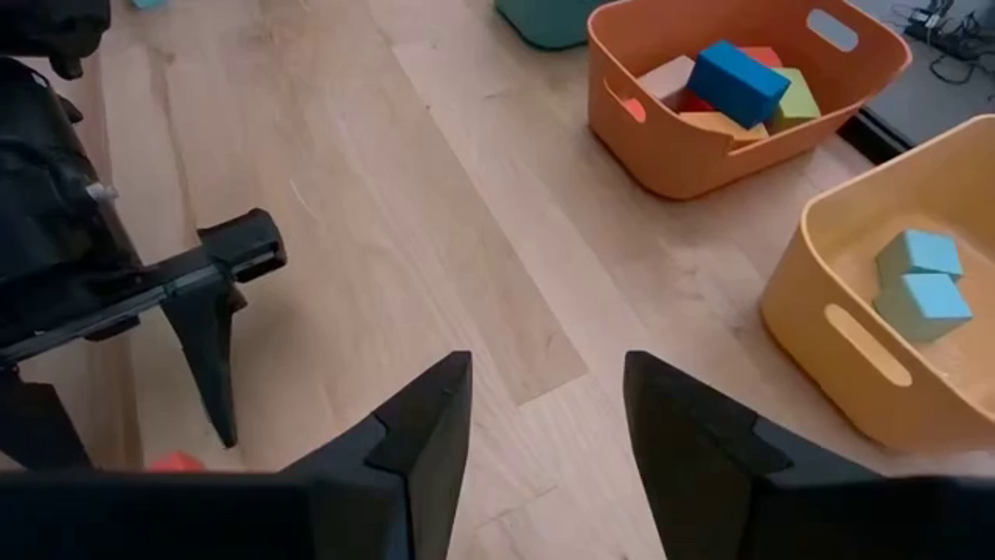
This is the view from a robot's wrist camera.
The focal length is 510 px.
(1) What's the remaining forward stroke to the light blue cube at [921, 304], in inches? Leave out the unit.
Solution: 6.7
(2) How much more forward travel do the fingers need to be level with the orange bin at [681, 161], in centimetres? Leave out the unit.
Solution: 23.4
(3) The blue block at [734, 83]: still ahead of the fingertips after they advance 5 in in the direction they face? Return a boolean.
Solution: true
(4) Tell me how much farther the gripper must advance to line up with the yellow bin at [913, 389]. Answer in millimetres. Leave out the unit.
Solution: 100
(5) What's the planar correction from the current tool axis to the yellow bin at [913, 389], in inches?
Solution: right by 7.0, then down by 2.7
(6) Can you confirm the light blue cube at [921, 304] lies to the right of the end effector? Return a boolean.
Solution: true
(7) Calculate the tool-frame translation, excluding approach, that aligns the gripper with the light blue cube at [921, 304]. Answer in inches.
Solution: right by 9.1, then down by 2.2
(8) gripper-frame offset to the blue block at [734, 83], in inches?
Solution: right by 6.1, then up by 2.5, then forward by 11.2
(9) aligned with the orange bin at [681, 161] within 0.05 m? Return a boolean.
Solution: false
